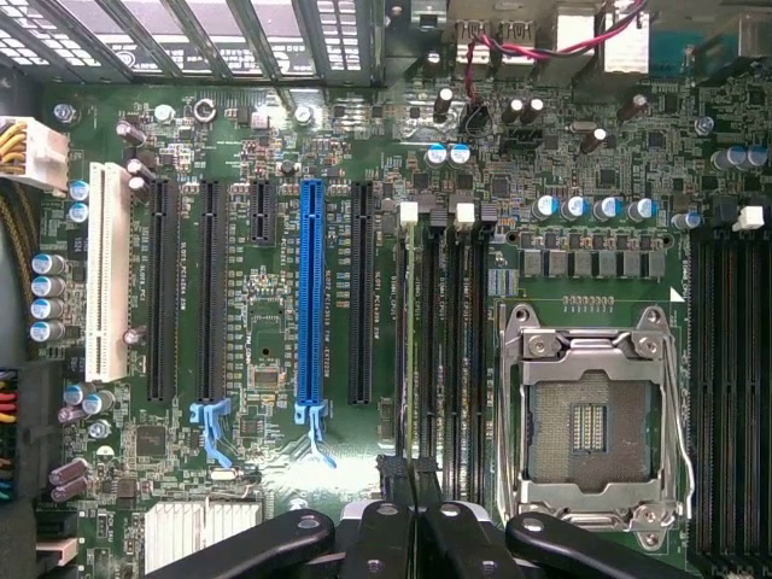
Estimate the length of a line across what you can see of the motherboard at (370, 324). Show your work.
Actual span ~ 26.8 cm
Edge pixels: (46, 330), (692, 320)
Apparent span = sqrt((692 - 46)**2 + (330 - 320)**2) = 646 px
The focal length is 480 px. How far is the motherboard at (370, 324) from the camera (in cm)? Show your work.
Distance from the camera = focal length * actual span / apparent span = 480 * 26.8 / 646 = 19.9 cm
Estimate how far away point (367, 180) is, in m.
0.200
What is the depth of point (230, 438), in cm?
19.7
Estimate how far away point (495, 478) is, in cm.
19.8
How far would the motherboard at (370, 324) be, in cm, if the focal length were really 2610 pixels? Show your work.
Distance from the camera = focal length * actual span / apparent span = 2610 * 26.8 / 646 = 108.3 cm
